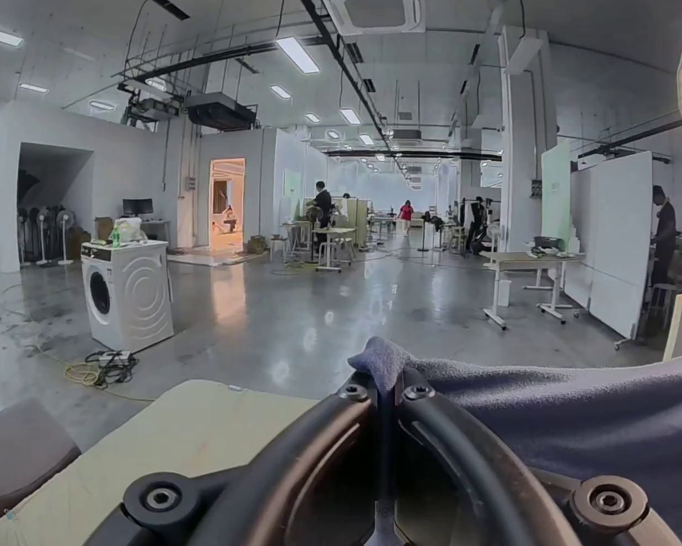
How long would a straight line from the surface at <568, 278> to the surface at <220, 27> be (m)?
7.921
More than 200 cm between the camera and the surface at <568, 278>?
yes
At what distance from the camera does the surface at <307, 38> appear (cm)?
377.1
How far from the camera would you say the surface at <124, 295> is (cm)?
206.6
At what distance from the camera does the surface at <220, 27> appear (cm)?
496.1
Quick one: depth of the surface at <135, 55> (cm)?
499.8
